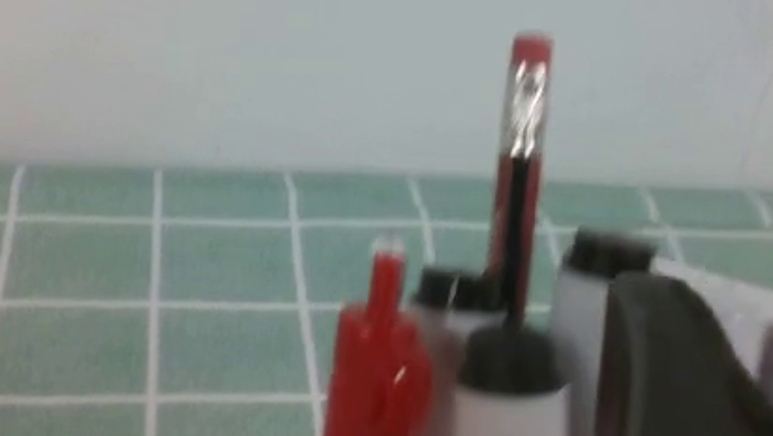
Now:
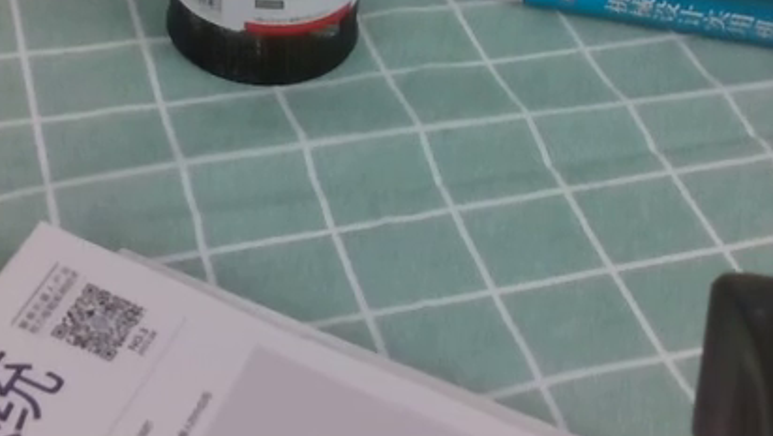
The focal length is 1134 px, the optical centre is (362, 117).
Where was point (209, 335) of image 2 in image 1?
out of view
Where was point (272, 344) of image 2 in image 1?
out of view
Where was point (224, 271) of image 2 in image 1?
out of view
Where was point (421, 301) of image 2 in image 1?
out of view
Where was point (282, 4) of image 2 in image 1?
out of view
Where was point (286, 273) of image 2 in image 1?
out of view
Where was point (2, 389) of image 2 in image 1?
out of view
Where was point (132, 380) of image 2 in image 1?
out of view
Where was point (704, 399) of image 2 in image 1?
on the gripper
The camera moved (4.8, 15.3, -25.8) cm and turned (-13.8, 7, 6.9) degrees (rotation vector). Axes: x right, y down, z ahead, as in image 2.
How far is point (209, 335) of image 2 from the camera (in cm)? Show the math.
Match in image 1: out of view, so can't triangulate
Depth ≈ 36.1 cm
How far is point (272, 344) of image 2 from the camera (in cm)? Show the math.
Match in image 1: out of view, so can't triangulate
Depth ≈ 36.1 cm
